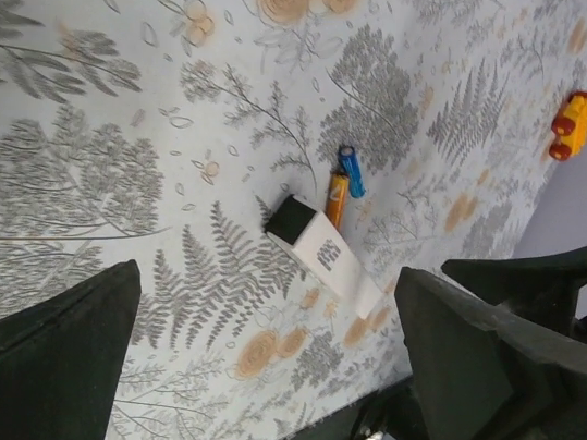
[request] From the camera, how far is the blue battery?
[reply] That's 11.5 inches.
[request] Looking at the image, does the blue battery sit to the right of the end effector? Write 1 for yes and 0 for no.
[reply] 1
